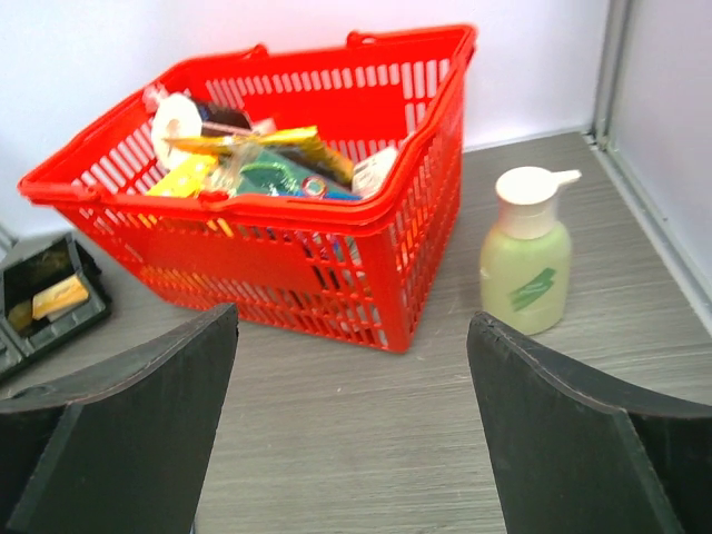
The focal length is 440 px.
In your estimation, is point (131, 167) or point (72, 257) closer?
point (131, 167)

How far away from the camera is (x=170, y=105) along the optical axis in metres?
0.57

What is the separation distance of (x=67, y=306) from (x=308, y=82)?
1.645 feet

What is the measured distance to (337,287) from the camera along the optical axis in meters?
0.41

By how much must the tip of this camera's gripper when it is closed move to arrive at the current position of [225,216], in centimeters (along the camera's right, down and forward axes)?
(-10.3, -5.8, 19.8)

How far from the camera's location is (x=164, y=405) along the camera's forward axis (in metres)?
0.10

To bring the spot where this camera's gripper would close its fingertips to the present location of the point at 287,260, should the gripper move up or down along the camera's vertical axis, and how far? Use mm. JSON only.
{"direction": "up", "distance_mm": 23}

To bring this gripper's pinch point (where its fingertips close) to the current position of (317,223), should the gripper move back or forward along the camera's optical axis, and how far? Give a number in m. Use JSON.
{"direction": "forward", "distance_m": 0.165}

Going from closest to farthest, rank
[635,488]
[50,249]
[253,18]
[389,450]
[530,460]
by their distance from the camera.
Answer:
[635,488] < [530,460] < [389,450] < [253,18] < [50,249]

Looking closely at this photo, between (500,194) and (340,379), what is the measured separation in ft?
0.85

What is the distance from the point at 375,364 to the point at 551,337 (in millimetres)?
188

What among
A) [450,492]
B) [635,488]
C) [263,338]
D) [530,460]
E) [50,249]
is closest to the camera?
[635,488]

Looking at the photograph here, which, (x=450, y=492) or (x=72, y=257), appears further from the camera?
(x=72, y=257)

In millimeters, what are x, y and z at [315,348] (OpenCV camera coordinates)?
(-50, 98, 518)

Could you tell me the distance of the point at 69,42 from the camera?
0.65m

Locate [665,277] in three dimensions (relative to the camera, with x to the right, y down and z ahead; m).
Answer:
(0.335, 0.012, 0.469)

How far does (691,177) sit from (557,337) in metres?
0.24

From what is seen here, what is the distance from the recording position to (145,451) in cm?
8.7

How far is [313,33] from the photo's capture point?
0.63 metres

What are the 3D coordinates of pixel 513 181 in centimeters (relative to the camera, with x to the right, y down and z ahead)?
(12.9, -7.0, 35.9)

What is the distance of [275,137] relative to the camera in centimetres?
43.0

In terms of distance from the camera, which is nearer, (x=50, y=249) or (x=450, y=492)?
(x=450, y=492)

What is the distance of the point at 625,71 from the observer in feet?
1.98

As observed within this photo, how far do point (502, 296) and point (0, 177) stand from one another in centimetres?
94.8

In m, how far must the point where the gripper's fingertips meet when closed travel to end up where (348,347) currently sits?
0.37

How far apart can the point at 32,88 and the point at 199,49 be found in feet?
0.98

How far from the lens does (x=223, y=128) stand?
0.58 meters
